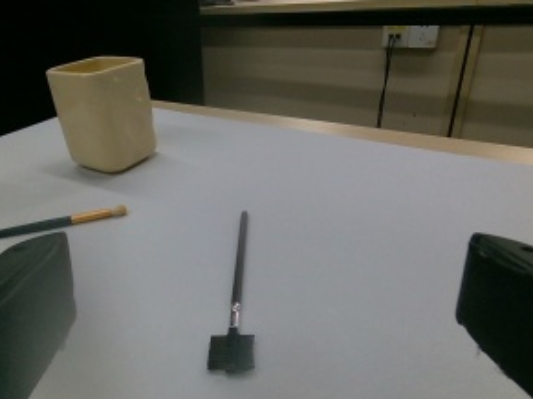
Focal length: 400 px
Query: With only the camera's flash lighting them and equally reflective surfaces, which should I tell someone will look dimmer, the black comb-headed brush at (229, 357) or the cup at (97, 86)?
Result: The cup.
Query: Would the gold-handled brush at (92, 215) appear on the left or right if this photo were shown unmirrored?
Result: Left.
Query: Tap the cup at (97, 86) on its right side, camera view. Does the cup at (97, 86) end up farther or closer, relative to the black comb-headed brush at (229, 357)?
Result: Farther.
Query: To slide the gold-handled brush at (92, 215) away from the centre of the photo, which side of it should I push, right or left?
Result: Right.
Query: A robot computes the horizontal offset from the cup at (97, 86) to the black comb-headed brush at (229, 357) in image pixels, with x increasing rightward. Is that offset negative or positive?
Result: Positive.
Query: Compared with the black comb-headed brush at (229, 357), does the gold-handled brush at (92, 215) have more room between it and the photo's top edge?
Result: No.
